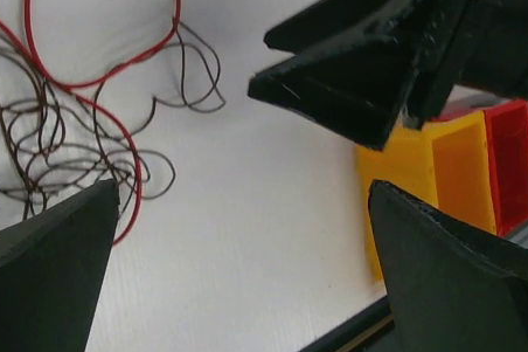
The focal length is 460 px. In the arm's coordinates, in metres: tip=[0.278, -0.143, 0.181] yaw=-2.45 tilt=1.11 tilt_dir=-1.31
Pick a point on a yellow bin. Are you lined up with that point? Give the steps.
Yellow bin: at (445, 166)
Where the gripper would land if lowered straight down: (67, 178)
Gap right in the picture ≈ 0.388 m
Gap up in the picture ≈ 0.006 m
Picture right, in the arm's axes = (cos(yaw), sin(yaw)) = (cos(-2.45), sin(-2.45)) = (-0.770, -0.638)
Picture up, in the arm's axes = (-sin(yaw), cos(yaw)) = (0.638, -0.770)
Move = gap right × picture right + gap up × picture up = 0.388 × (-0.770, -0.638) + 0.006 × (0.638, -0.770) = (-0.295, -0.252) m
New position = tip + move = (0.278, -0.143) + (-0.295, -0.252) = (-0.017, -0.395) m
Length of the move = √((-0.295)² + (-0.252)²) = 0.388 m
Lined up (within 0.02 m)? 0.388 ≥ 0.02, so no
